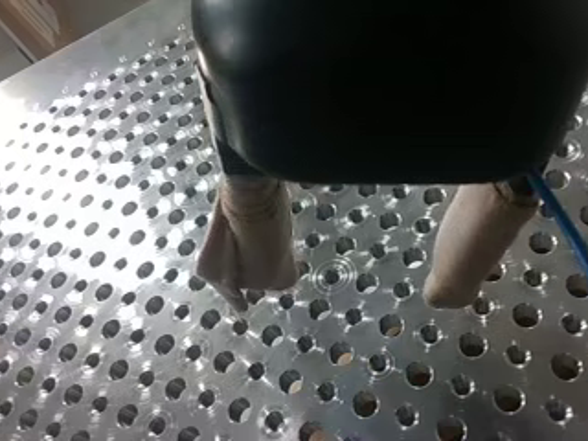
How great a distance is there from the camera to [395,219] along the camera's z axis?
0.21 meters

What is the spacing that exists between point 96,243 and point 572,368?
0.670 feet

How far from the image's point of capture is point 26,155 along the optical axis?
0.32m

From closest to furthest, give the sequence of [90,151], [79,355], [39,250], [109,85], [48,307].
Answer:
1. [79,355]
2. [48,307]
3. [39,250]
4. [90,151]
5. [109,85]

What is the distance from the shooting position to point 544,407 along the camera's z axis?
0.16 metres

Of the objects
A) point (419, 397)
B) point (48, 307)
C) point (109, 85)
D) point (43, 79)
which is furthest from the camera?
point (43, 79)

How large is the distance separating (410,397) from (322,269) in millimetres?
61

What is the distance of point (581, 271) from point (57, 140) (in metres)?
0.27

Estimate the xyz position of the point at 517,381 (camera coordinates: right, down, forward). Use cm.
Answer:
(6.8, 4.9, 16.5)

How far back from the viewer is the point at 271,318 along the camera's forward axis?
20.9cm

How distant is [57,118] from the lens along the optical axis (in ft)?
1.10

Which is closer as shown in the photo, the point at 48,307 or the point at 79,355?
the point at 79,355

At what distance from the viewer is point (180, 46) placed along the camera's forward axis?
1.105 ft

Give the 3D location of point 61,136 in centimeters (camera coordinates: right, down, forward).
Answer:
(-12.8, -4.6, 32.3)

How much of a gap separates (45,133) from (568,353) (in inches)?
11.52

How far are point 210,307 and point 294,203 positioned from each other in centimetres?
5.6

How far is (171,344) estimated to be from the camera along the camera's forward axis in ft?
0.72

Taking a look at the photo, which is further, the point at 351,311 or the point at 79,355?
the point at 79,355

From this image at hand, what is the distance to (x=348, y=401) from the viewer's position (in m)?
0.18

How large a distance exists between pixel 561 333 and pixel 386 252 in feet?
0.22

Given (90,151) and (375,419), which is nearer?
(375,419)

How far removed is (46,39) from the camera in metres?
1.48

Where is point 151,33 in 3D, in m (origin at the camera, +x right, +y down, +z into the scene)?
(-0.087, -0.114, 0.356)
